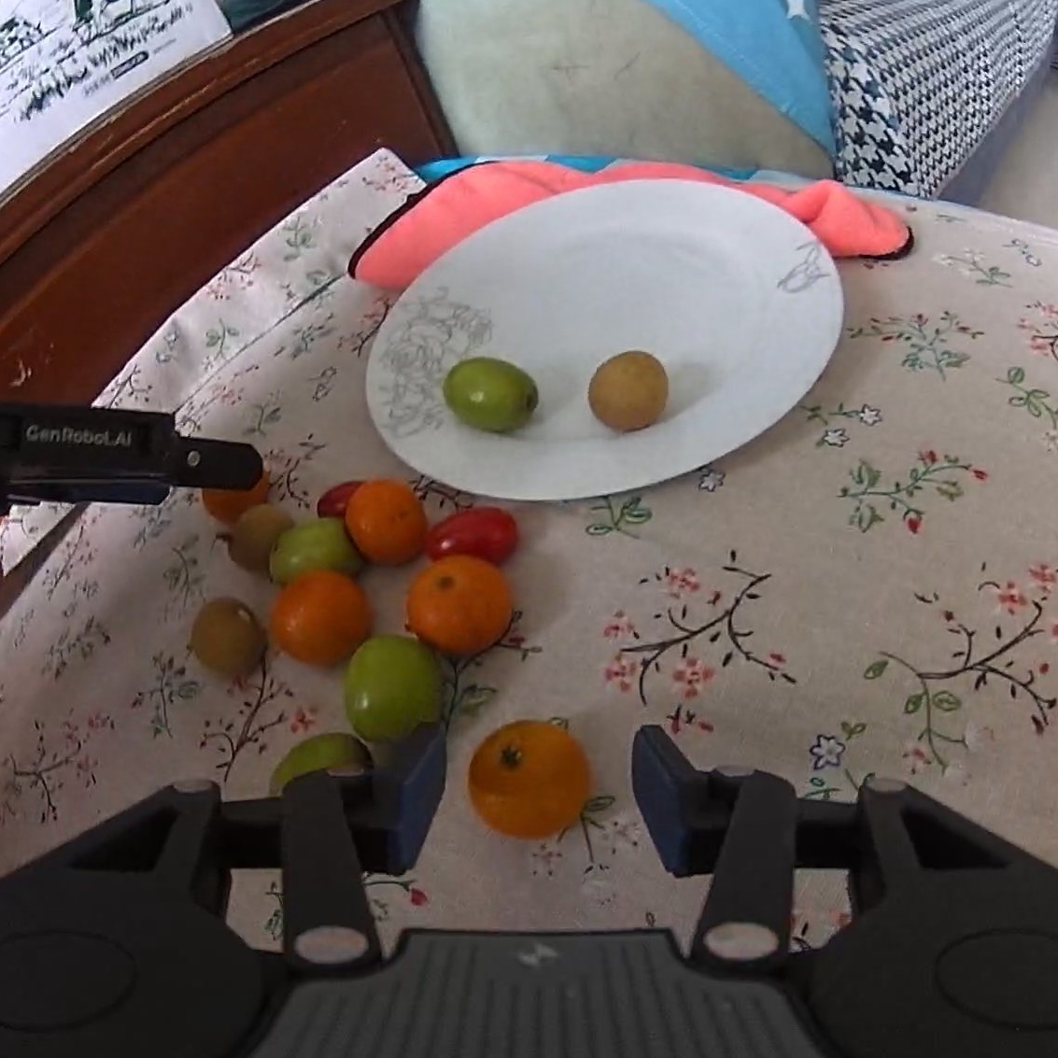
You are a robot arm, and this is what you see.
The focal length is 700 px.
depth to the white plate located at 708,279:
275mm.
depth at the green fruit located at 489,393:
246mm.
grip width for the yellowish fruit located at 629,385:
28mm.
